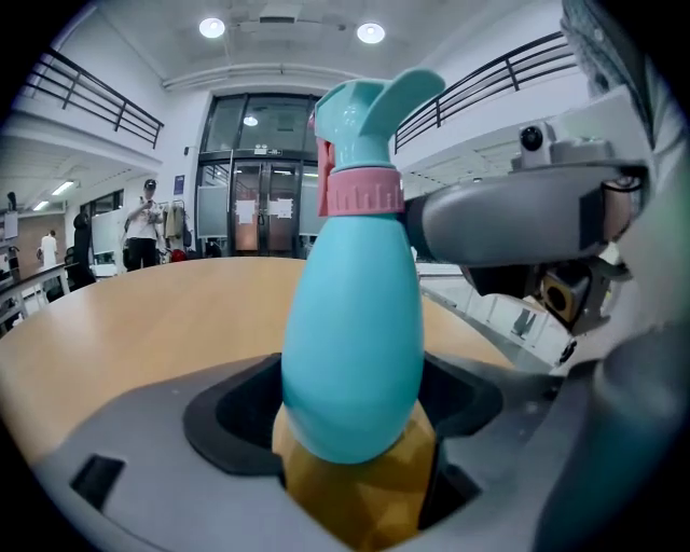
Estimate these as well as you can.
Relative to the camera, is pixel (305, 180) farther off than the pink collar? Answer yes or no. yes
Pixel (276, 154) is how far from the camera? [meters] Roughly is fine. 2.8
Determine the distance from pixel (273, 199) to pixel (323, 284). [meters] Roughly is fine. 3.7
